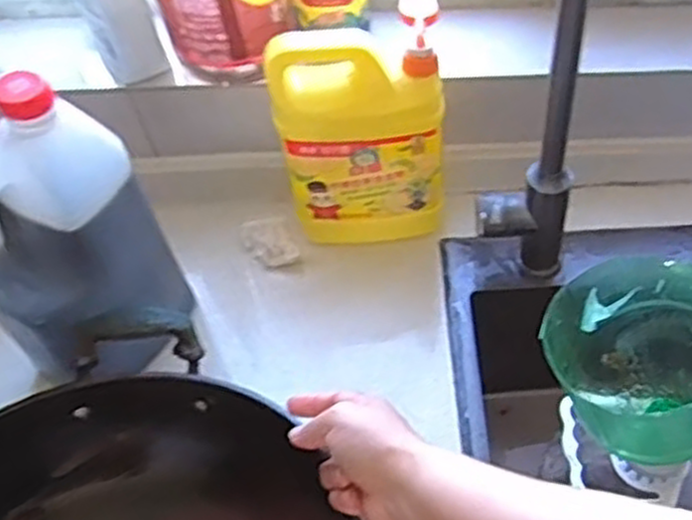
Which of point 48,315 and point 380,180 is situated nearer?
point 48,315

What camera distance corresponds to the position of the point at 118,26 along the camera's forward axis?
0.727 meters

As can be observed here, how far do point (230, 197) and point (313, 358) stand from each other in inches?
9.19

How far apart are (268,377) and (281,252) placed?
136mm

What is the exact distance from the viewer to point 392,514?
1.464 ft

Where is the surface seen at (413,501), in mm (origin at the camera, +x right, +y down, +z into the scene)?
(38, 136, 431)

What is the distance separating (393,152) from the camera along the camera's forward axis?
0.716 meters

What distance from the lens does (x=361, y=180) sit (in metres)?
0.733

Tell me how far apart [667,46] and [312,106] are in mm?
369

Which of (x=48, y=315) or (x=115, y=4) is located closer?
(x=48, y=315)

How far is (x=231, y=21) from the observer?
710 millimetres

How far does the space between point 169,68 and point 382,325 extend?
0.305 meters

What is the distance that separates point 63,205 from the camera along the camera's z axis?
2.014 feet

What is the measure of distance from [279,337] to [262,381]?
0.050m

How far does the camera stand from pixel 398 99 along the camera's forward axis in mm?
684

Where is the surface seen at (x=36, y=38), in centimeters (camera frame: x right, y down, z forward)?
(-31.7, -23.1, 94.1)

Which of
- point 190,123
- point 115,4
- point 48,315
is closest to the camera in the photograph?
point 48,315

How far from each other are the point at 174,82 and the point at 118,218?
18.4 centimetres

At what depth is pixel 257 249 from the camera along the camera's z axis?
2.644 ft

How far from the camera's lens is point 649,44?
0.778m

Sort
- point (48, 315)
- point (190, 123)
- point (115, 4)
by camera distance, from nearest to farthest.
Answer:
point (48, 315), point (115, 4), point (190, 123)

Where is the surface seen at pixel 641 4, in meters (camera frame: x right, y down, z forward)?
(0.312, -0.268, 0.800)

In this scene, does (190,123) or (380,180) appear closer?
(380,180)
